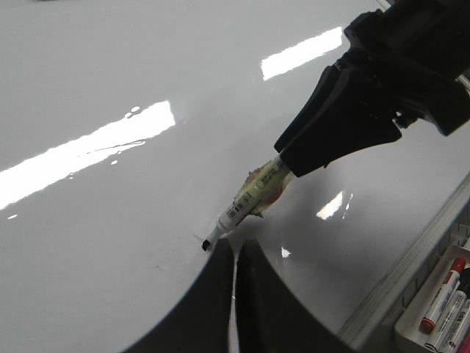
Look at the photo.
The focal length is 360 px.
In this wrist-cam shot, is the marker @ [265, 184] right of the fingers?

Yes

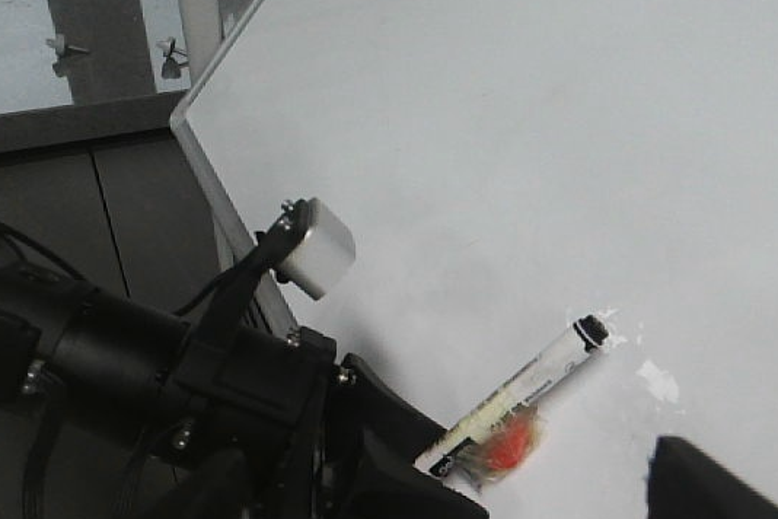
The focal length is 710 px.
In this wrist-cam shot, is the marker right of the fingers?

Yes

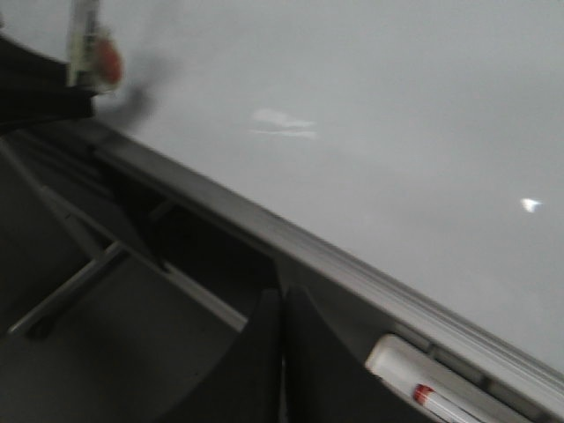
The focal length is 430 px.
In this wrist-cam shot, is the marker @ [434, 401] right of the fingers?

Yes

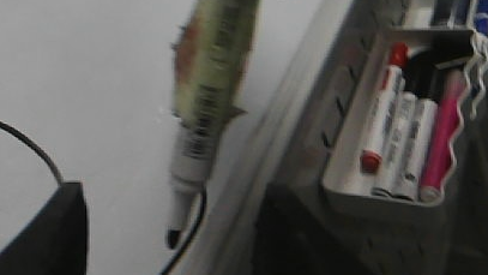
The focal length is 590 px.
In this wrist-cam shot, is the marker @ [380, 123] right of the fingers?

Yes

